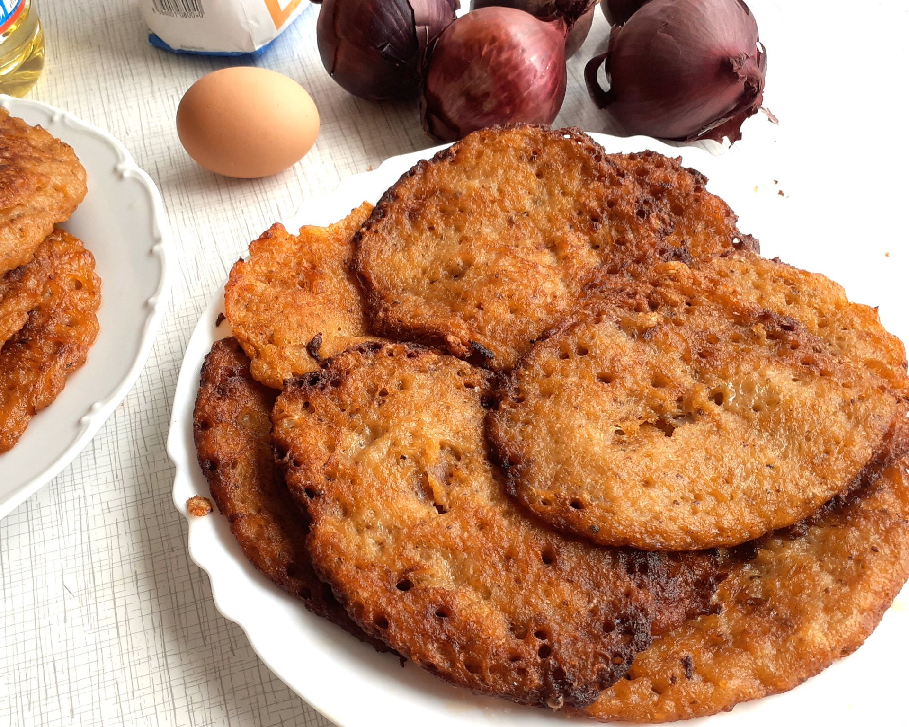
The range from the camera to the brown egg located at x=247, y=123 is 437 millimetres.
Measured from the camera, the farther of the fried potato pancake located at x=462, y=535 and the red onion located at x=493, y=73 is the red onion.
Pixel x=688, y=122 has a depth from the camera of 454 millimetres.
